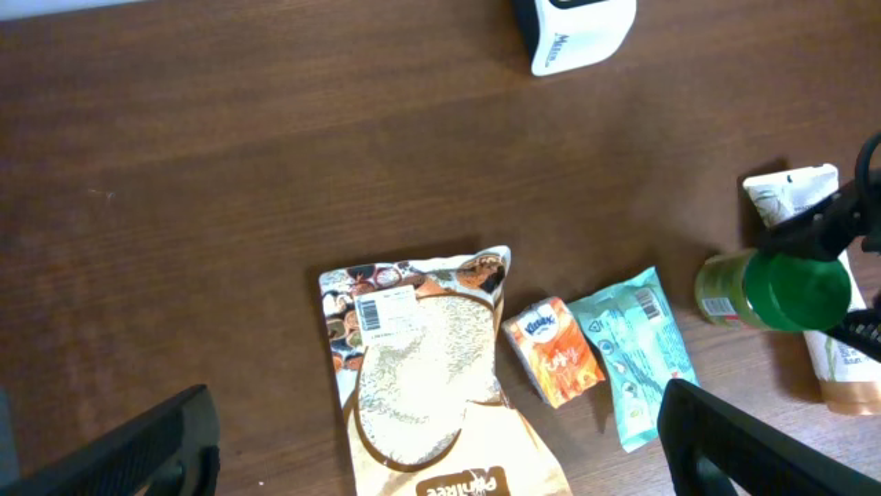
Between the barcode located at column 647, row 301 and the printed white label located at column 387, row 309, the end-of-arm tool is nearest to the printed white label.
To be level with the green lid, the gripper must still advance 20.1 cm.
With respect to the fingers, the green lid is located on the right.
